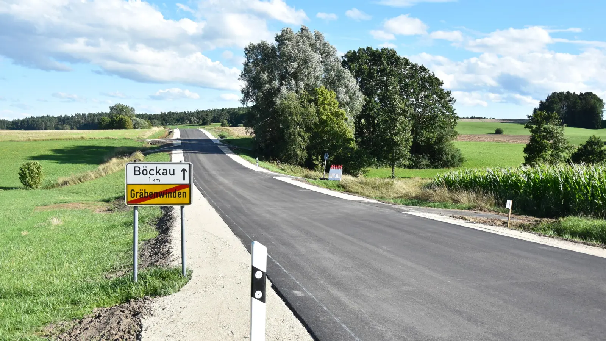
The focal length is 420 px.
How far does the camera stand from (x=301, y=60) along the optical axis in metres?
46.5

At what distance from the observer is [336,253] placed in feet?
30.3

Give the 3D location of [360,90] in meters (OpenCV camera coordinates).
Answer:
(7.74, -10.80, 56.84)

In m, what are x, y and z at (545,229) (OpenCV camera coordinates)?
(6.83, 1.67, 11.88)

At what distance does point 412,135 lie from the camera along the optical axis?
57.2 metres

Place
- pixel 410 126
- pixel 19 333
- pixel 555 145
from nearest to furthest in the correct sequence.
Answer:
pixel 19 333, pixel 555 145, pixel 410 126

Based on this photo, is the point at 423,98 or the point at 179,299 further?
the point at 423,98

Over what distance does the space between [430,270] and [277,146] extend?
127 feet

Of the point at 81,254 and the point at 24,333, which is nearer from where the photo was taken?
the point at 24,333

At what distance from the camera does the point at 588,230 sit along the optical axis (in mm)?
10977

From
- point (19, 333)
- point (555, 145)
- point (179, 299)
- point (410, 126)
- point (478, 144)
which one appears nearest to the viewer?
point (19, 333)

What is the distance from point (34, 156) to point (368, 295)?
56.7 metres

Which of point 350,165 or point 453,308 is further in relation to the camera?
point 350,165

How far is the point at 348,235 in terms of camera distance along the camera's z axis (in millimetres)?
11188

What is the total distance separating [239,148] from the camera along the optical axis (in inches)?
2185

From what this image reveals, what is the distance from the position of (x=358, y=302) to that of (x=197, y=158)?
122ft

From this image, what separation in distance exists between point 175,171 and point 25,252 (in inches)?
272

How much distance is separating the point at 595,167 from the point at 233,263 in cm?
1743

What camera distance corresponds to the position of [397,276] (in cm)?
745

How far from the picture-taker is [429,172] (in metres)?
54.0

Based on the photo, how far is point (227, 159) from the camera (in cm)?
4122

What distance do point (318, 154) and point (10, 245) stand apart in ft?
121

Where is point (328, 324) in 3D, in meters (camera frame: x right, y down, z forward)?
(0.33, 1.98, 5.41)
